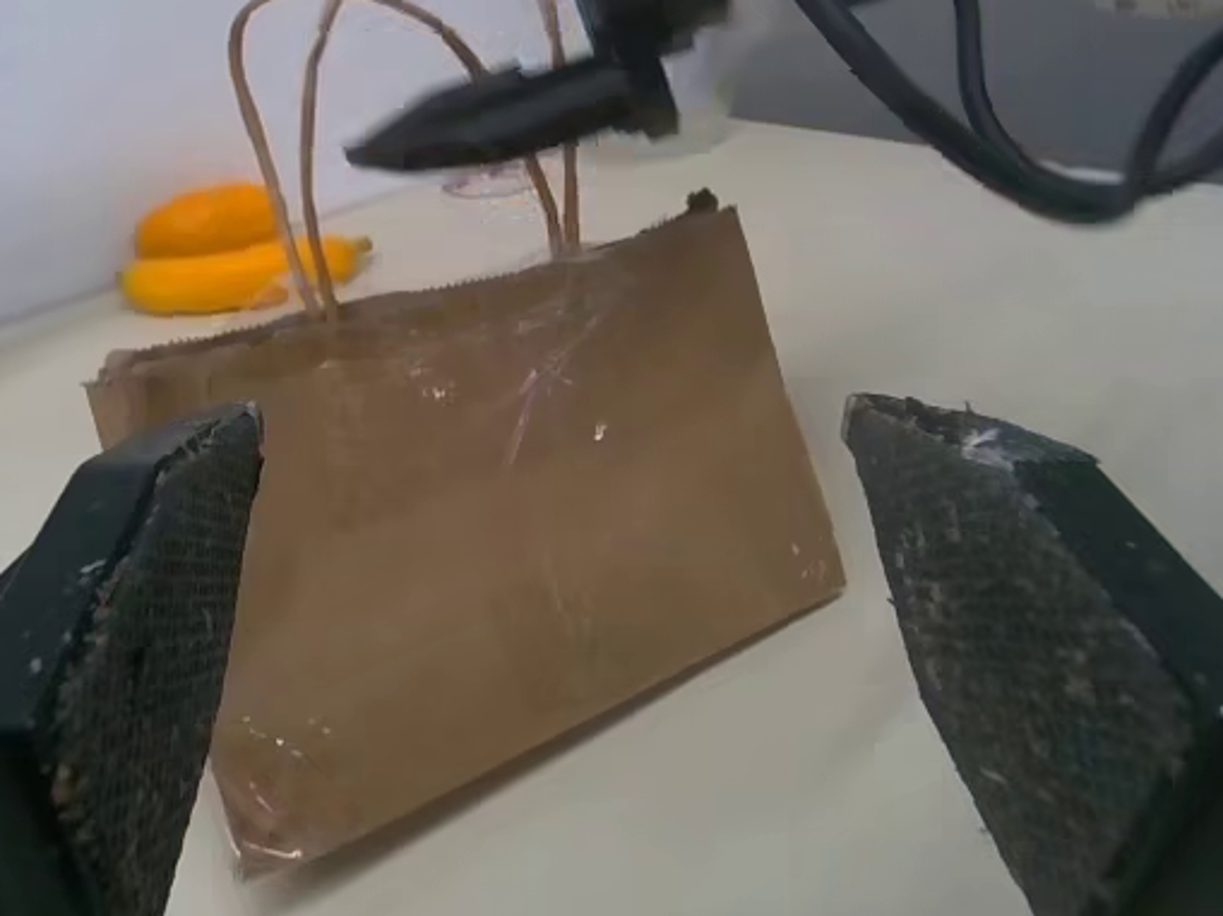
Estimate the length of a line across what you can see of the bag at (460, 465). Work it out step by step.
Actual size ≈ 12.8 cm
Endpoints: (408, 292), (546, 745)
Size in the image = √((546 − 408)² + (745 − 292)²) = 474 px
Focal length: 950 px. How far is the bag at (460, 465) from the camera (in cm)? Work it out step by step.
Distance from the camera = focal length × actual size ÷ size in the image = 950 × 12.8 ÷ 474 = 25.7 cm
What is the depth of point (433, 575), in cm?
24.6
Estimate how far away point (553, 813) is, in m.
0.248
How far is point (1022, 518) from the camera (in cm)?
7.1
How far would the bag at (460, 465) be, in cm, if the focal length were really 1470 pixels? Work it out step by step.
Distance from the camera = focal length × actual size ÷ size in the image = 1470 × 12.8 ÷ 474 = 39.7 cm
